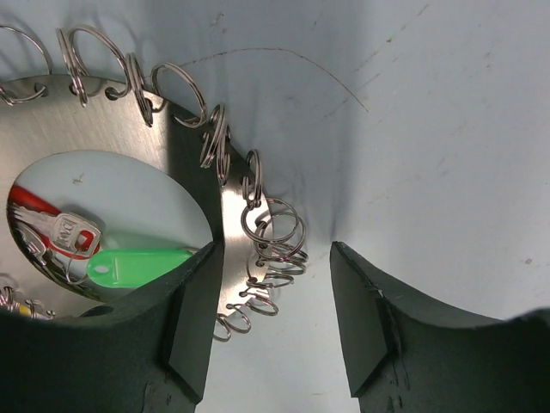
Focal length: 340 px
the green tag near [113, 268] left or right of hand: left
